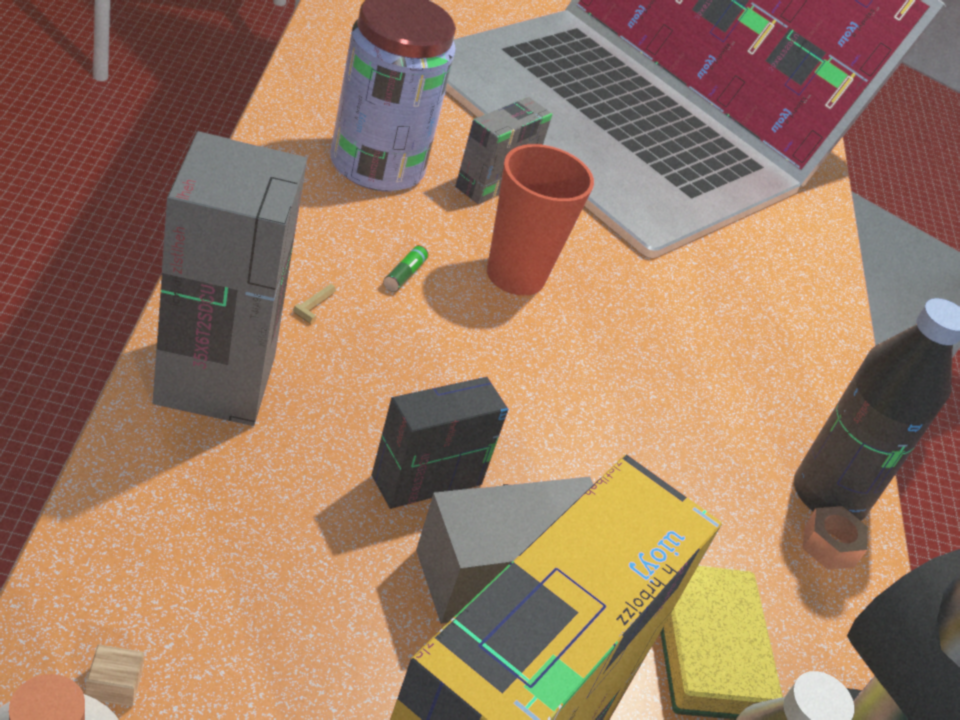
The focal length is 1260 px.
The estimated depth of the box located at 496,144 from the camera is 105 centimeters.
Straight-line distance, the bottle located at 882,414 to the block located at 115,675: 51 centimeters.
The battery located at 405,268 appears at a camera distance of 99 centimeters.
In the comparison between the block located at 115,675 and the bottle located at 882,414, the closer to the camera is the block.
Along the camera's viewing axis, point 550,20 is 133 centimeters out.
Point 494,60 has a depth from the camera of 125 centimeters.
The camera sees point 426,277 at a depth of 101 centimeters.
